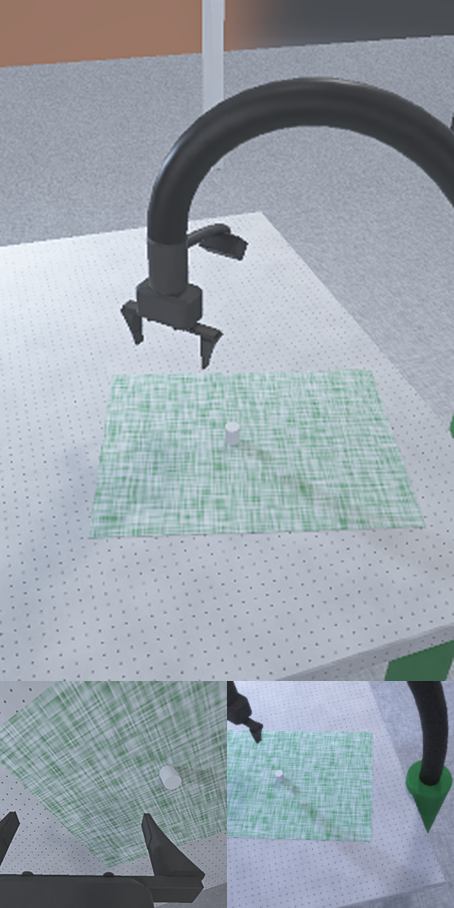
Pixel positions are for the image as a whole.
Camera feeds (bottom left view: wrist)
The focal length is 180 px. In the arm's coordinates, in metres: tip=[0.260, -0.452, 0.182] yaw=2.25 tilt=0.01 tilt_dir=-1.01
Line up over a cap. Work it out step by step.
Cap: pixel (169, 777)
Spot straight below the gripper: (88, 762)
Offset right in the image ≈ 0.082 m
Offset up in the image ≈ -0.005 m
Image right, in the arm's axes = (cos(yaw), sin(yaw)) = (cos(2.25), sin(2.25)) = (-0.628, 0.778)
Image up, in the arm's axes = (-sin(yaw), cos(yaw)) = (-0.778, -0.628)
Move = offset right × image right + offset up × image up = 0.082 × (-0.628, 0.778) + (-0.005) × (-0.778, -0.628) = (-0.048, 0.067) m
Target = tip + move = (0.260, -0.452) + (-0.048, 0.067) = (0.212, -0.385) m
Length of the move = √((-0.048)² + 0.067²) = 0.082 m
Lined up to begin with (within 0.02 m)? 0.082 ≥ 0.02, so no
